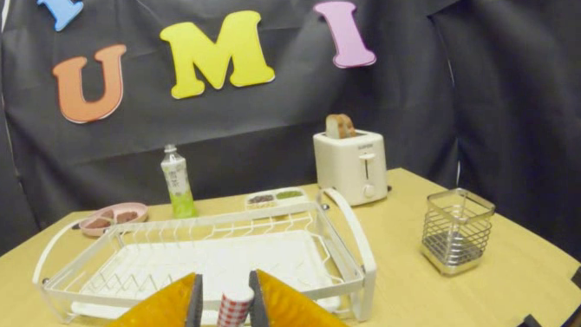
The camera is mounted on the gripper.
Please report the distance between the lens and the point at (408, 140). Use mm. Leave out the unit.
1030
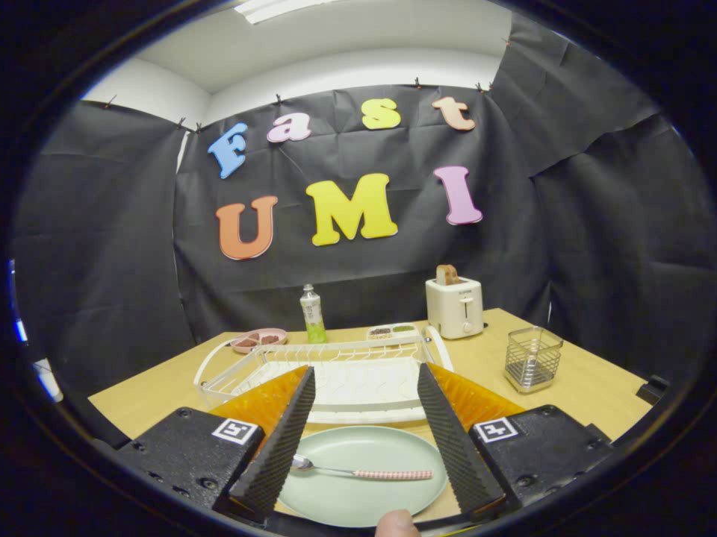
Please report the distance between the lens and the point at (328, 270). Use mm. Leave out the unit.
973
